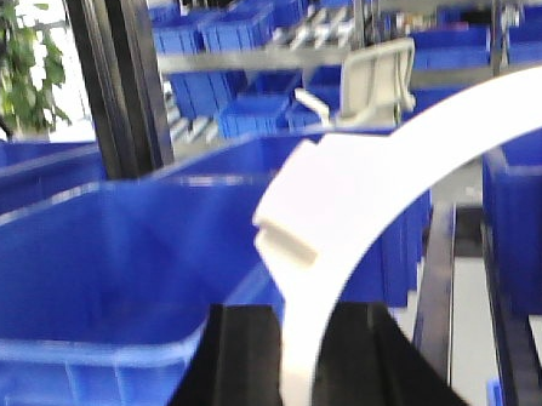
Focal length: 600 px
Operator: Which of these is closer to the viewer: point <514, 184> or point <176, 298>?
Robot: Point <514, 184>.
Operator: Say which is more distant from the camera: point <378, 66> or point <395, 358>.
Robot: Point <378, 66>.
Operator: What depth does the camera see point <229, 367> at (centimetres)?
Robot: ~10 cm.
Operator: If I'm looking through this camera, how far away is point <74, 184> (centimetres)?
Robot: ~102 cm.
